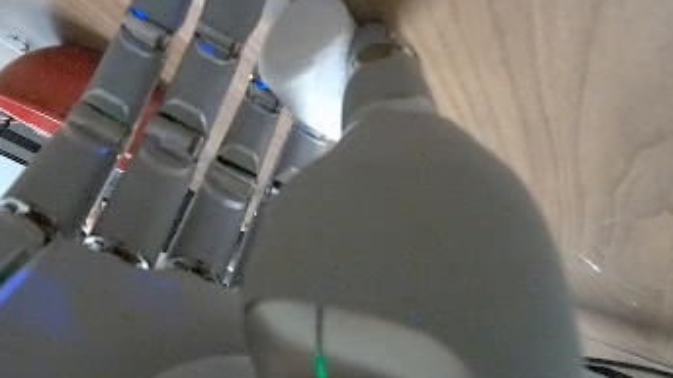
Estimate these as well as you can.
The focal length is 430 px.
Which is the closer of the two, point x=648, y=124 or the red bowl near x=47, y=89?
Point x=648, y=124 is closer.
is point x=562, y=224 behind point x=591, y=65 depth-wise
yes
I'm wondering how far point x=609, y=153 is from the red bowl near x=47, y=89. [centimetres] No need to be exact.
I'd say 28 cm.
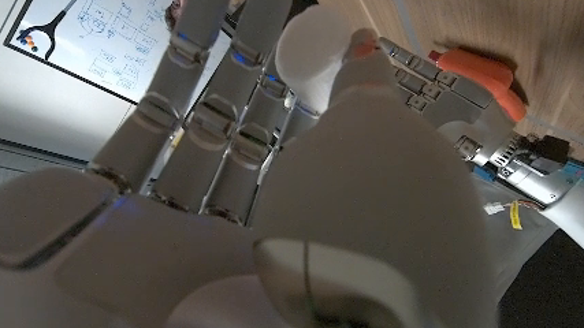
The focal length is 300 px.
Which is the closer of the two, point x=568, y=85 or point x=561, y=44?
Point x=561, y=44 is closer.
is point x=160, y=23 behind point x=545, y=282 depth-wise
yes
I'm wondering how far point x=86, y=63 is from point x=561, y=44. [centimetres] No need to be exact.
I'd say 215 cm.
